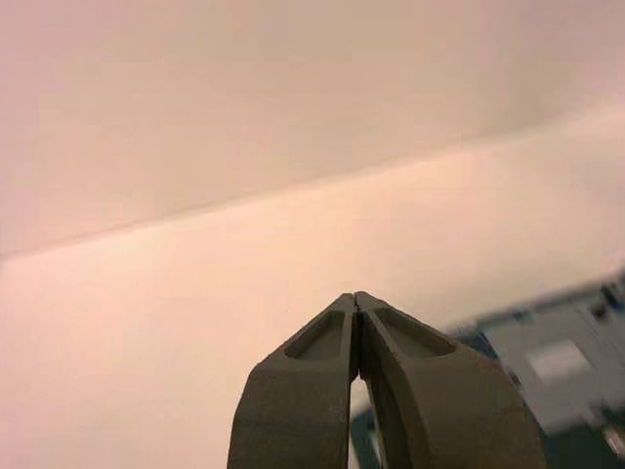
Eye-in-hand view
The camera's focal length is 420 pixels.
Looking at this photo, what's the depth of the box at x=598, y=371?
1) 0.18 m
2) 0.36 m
2
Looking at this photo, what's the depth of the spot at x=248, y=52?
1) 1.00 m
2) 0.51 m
2
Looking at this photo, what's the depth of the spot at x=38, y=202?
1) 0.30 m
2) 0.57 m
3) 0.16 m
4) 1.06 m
2
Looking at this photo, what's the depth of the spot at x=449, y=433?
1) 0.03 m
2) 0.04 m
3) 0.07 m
3
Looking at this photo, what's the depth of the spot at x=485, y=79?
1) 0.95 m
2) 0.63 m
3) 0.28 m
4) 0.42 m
2
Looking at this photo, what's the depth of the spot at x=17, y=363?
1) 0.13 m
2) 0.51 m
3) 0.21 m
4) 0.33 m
2
